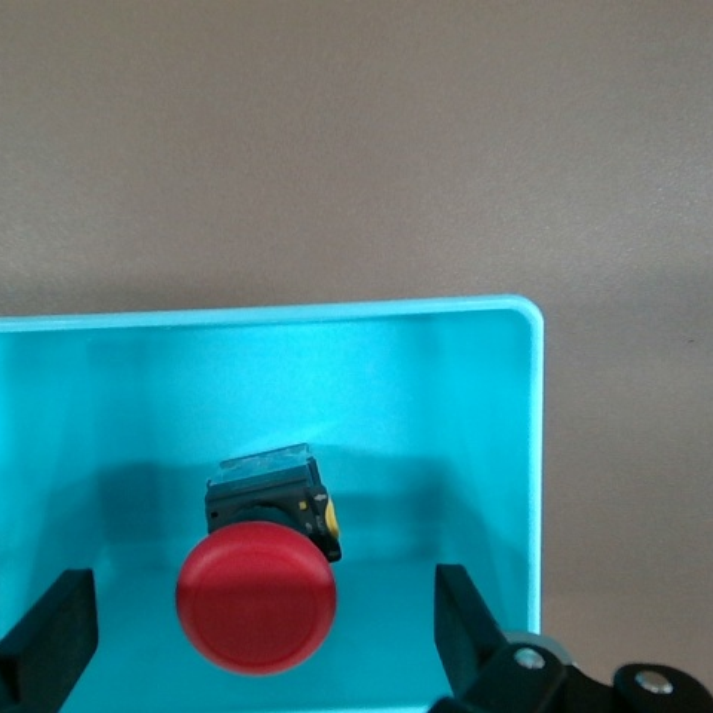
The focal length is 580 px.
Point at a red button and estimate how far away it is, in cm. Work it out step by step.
Position in the image: (256, 597)
Opposite edges: (177, 597), (334, 597)
Apparent span = 334 - 177 = 157 px
Real span ≈ 3.7 cm
Distance from the camera = focal length * real span / apparent span = 580 * 3.7 / 157 = 13.7 cm
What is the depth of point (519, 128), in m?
0.19
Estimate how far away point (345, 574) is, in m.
0.21
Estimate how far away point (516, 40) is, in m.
0.19
